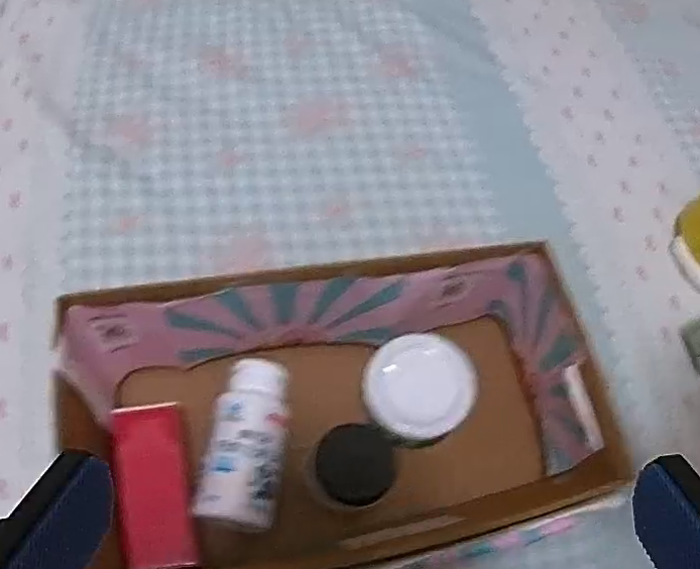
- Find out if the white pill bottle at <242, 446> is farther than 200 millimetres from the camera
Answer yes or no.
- yes
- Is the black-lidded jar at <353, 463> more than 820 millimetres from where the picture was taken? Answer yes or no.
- no
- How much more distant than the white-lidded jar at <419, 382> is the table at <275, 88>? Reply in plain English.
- My estimate is 188 millimetres.
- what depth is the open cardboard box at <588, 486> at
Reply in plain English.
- That's 355 millimetres.
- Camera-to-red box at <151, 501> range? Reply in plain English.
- Roughly 360 millimetres from the viewpoint.
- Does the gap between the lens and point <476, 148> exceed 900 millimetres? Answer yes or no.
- no
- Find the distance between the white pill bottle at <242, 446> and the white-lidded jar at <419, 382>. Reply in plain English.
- Approximately 123 millimetres.
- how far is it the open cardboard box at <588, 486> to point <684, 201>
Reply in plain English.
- Roughly 382 millimetres.
